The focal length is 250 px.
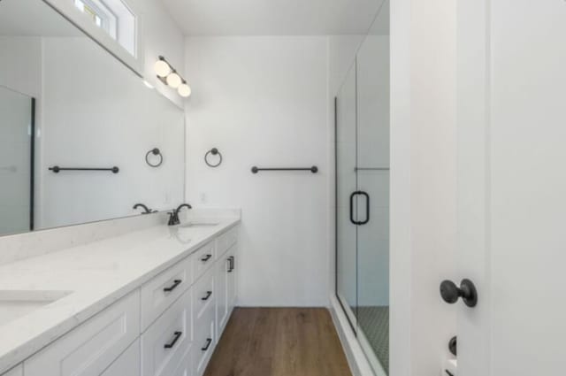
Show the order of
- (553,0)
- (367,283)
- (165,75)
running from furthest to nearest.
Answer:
1. (165,75)
2. (367,283)
3. (553,0)

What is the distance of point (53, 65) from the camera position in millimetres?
1181

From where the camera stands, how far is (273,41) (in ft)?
8.07

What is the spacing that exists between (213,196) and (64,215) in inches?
51.1

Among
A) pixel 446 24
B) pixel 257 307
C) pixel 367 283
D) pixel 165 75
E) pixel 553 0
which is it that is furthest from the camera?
pixel 257 307

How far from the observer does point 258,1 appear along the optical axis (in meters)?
2.00

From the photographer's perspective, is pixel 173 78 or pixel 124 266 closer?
pixel 124 266

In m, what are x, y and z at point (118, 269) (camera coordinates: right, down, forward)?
(-0.58, 0.28, 0.87)

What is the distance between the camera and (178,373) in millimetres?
1119

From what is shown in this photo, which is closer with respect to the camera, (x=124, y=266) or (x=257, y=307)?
(x=124, y=266)

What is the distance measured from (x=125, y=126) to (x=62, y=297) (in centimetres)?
132

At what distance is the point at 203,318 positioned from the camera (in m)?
1.46

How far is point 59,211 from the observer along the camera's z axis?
1.21 metres

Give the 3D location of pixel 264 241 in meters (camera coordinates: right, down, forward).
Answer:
(-0.18, 0.52, 2.46)

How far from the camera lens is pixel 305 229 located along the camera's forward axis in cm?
246

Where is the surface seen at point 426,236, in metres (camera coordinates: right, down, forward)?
(0.46, 0.15, 0.79)

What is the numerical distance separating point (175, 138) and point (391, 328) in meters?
2.20

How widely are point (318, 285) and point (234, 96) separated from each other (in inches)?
80.0

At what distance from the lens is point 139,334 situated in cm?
82

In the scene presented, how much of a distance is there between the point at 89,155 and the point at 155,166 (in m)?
0.66

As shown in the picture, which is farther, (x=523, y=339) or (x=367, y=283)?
(x=367, y=283)

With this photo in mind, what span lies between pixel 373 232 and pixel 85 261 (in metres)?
1.47

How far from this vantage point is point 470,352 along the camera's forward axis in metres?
0.57
